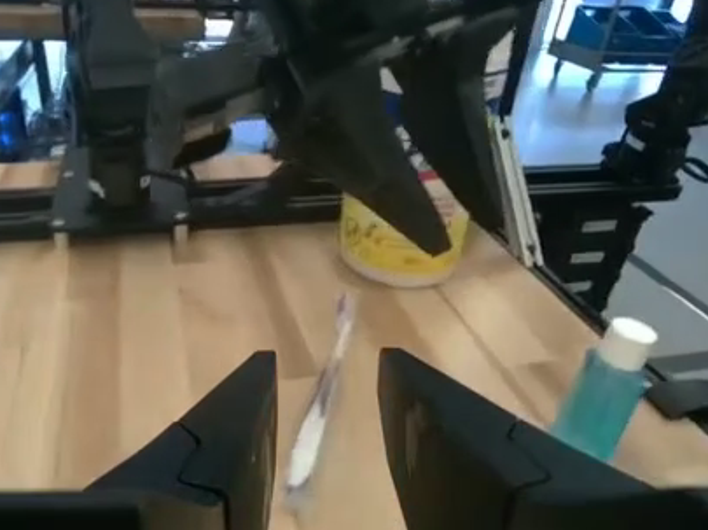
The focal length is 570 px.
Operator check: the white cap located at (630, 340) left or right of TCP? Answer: Right
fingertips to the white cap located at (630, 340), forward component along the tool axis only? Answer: 6.6 in
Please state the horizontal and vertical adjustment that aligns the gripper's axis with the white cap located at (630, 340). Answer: Right: 6.8 in and down: 3.2 in
